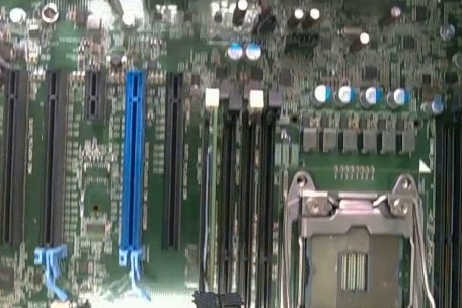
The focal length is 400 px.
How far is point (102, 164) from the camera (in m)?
0.209
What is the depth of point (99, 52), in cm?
21.0
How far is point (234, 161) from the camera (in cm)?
20.9
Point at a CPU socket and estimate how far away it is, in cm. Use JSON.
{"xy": [360, 268], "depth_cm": 20.8}
